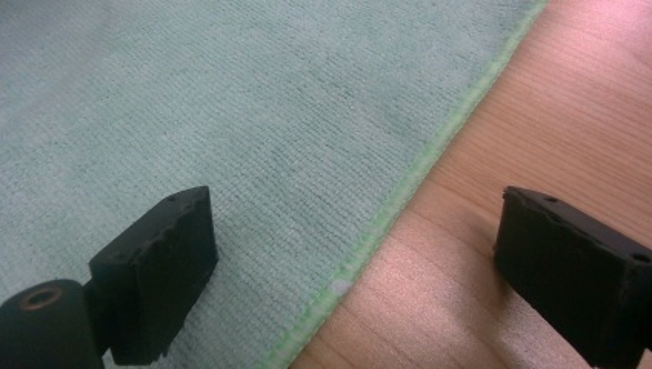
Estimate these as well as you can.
how far is point (56, 103) from point (620, 148) in real life
(1) 19.6cm (2) 6.9cm (3) 4.1cm (4) 11.7cm
(1) 19.6cm
What's the camera's distance to point (455, 129)?
(1) 17.1cm (2) 11.9cm
(2) 11.9cm
Estimate depth: point (56, 103).
(1) 11.5cm (2) 5.6cm (3) 8.0cm
(1) 11.5cm
